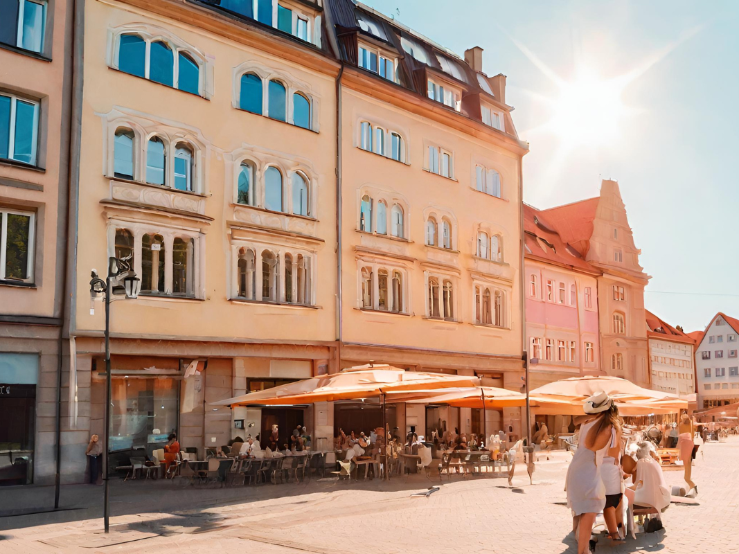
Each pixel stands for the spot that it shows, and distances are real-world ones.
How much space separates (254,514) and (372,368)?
7316mm

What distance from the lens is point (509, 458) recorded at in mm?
21131

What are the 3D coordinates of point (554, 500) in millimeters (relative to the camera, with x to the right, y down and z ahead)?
(3727, 4501, 17114)

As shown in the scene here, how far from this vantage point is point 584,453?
33.4ft

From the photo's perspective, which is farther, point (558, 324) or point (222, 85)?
point (558, 324)

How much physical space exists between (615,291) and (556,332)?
9.11m

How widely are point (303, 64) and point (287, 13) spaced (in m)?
1.84

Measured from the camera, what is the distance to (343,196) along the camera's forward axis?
102 ft

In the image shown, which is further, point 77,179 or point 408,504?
point 77,179

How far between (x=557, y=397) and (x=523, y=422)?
51.7ft

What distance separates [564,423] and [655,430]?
1574 cm

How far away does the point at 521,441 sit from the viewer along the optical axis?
22.8 metres

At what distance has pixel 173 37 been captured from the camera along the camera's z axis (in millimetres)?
25939

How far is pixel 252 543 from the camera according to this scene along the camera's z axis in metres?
12.1

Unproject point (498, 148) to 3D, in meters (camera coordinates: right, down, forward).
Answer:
(6.07, -6.06, 40.05)

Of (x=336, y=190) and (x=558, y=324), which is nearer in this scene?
(x=336, y=190)

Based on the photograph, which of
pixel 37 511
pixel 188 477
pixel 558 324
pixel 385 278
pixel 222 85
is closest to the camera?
pixel 37 511

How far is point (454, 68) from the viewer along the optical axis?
3986cm

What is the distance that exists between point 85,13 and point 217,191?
6343 mm

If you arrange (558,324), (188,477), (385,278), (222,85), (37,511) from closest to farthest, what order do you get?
1. (37,511)
2. (188,477)
3. (222,85)
4. (385,278)
5. (558,324)

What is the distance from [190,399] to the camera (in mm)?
25609

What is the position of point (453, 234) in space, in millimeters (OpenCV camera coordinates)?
(3630, -1830, 36490)

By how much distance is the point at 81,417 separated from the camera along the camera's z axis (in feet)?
74.8
